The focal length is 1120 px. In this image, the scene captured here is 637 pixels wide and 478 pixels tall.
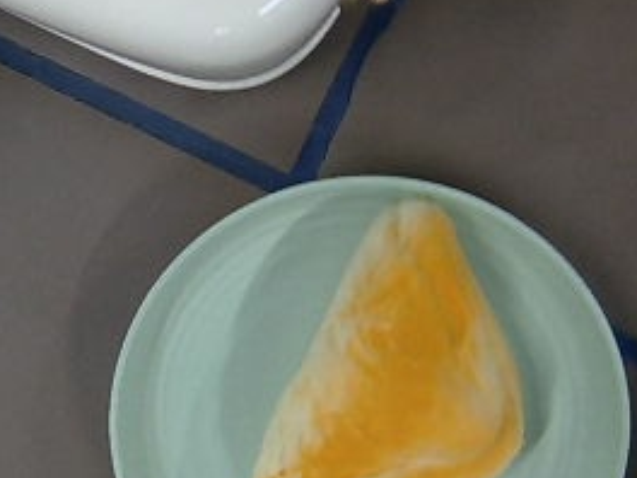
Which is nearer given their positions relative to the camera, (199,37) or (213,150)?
(199,37)

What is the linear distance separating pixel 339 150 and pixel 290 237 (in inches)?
1.55

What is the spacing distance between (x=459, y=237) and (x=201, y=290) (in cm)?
10.2

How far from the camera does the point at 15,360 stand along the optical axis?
452mm

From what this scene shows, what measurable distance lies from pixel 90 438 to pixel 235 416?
62 mm

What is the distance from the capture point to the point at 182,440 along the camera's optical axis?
453 millimetres

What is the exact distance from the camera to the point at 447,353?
41.5 cm

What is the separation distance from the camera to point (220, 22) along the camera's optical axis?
29.0 cm

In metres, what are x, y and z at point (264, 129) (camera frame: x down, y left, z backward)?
(-0.044, 0.022, -0.446)

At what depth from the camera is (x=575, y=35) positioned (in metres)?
0.45

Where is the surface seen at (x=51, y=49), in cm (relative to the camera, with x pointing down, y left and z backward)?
(-7.6, 10.6, -43.7)

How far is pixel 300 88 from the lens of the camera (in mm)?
445

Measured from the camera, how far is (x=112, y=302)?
0.45 metres

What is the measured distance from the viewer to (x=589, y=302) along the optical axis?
0.44 meters

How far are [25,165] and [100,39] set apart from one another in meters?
0.16

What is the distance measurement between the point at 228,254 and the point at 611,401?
15.8cm

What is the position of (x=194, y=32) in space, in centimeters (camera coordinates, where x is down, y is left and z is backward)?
(-5.4, 3.2, -29.0)

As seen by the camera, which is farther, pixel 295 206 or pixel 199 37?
pixel 295 206

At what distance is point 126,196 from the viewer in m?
0.45

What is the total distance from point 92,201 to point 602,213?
0.20m
